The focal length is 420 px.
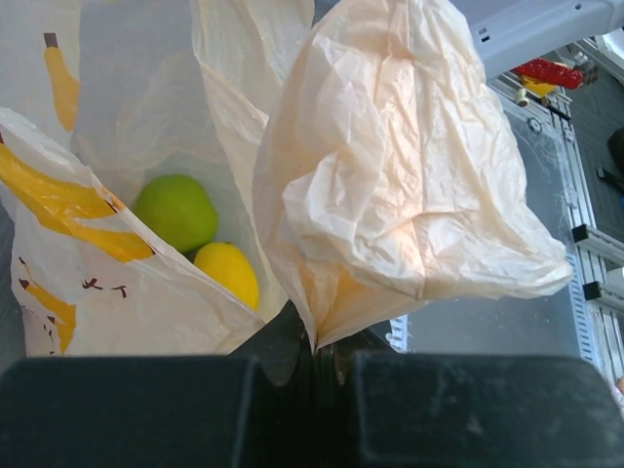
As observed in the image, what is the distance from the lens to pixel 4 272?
1.128 ft

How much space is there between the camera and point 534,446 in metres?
0.029

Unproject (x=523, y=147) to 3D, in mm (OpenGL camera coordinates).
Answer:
(408, 167, -800)

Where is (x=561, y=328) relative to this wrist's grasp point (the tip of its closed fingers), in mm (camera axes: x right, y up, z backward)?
(388, -128, -493)

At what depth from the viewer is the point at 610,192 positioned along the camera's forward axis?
273.4 centimetres

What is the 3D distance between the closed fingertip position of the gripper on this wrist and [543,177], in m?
0.793

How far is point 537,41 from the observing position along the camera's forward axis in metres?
0.424

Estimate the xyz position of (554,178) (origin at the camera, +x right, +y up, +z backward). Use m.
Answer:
(0.476, 0.108, -0.810)

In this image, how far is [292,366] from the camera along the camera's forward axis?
0.074 m

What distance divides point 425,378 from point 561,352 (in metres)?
0.711

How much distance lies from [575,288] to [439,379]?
0.807 metres

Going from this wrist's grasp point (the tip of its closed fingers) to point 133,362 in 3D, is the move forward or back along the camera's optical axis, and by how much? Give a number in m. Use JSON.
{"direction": "back", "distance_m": 0.115}

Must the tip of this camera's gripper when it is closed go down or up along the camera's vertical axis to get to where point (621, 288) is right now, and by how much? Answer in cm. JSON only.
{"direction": "down", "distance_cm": 8.0}

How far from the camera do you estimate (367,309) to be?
88 mm

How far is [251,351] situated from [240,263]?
0.291 m

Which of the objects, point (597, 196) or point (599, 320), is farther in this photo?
point (597, 196)

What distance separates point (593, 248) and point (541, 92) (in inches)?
14.79

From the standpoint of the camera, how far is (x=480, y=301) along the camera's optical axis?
582 mm

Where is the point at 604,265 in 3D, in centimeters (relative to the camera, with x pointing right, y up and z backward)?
(55.7, -6.0, -77.9)

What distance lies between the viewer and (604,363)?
661 mm

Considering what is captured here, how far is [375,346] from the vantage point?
0.278 ft

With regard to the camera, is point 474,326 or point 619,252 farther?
point 619,252

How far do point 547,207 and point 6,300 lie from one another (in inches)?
31.52

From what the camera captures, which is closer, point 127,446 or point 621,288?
point 127,446

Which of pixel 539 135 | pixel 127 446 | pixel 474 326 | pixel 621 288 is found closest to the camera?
pixel 127 446

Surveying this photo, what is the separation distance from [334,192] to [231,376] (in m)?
0.050

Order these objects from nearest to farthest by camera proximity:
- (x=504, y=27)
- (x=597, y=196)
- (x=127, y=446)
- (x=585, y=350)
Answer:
(x=127, y=446), (x=504, y=27), (x=585, y=350), (x=597, y=196)
